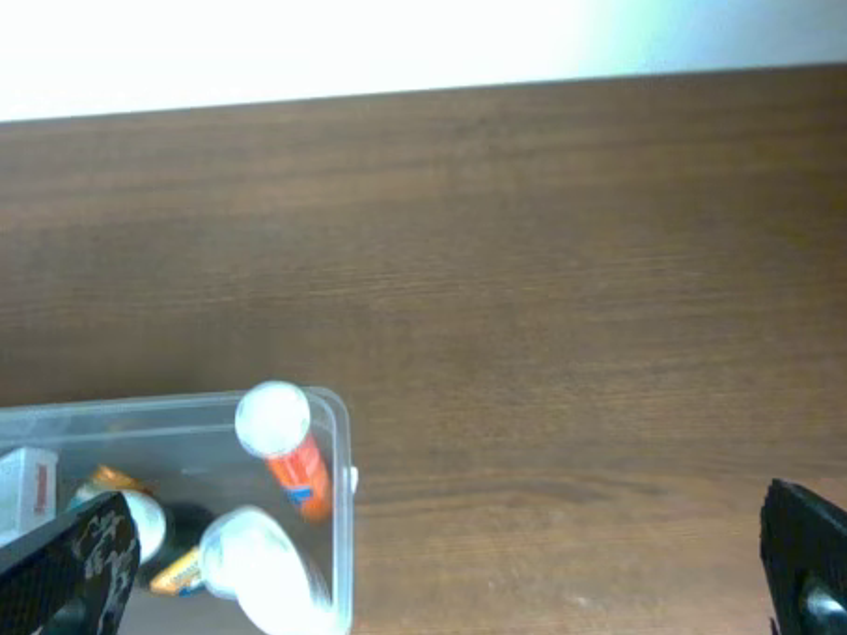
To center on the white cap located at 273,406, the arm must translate left.
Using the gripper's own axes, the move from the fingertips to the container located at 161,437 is 0.159 m to the left, 0.153 m down and 0.224 m forward.
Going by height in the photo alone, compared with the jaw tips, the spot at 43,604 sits lower.
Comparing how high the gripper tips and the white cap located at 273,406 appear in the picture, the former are lower.
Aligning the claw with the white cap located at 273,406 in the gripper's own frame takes 0.071 m to the left and 0.090 m down.
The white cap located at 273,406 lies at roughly 0.284 m from the camera.
